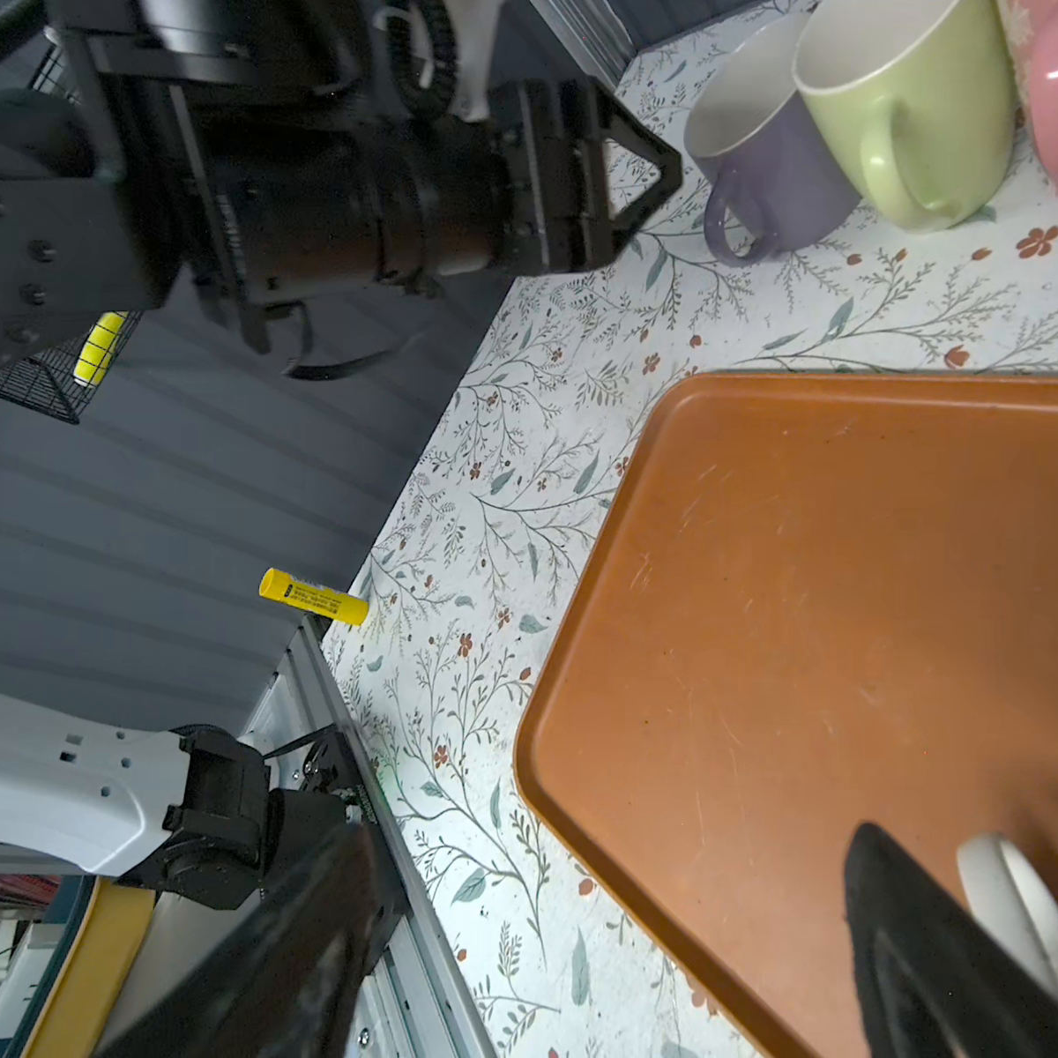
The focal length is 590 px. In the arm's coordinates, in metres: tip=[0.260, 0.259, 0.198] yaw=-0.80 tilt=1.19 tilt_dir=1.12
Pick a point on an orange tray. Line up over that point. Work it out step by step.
Orange tray: at (984, 596)
Where the gripper would land: (931, 897)
Offset right in the image ≈ 0.049 m
Offset up in the image ≈ 0.093 m
Image right, in the arm's axes = (cos(yaw), sin(yaw)) = (cos(-0.80), sin(-0.80)) = (0.697, -0.717)
Image up, in the arm's axes = (-sin(yaw), cos(yaw)) = (0.717, 0.697)
Move = offset right · image right + offset up · image up = 0.049 · (0.697, -0.717) + 0.093 · (0.717, 0.697) = (0.101, 0.030) m
Goal = tip + move = (0.260, 0.259) + (0.101, 0.030) = (0.361, 0.289) m
Length of the move = √(0.101² + 0.030²) = 0.105 m
Lined up before the move (within 0.02 m)? 0.105 ≥ 0.02, so no
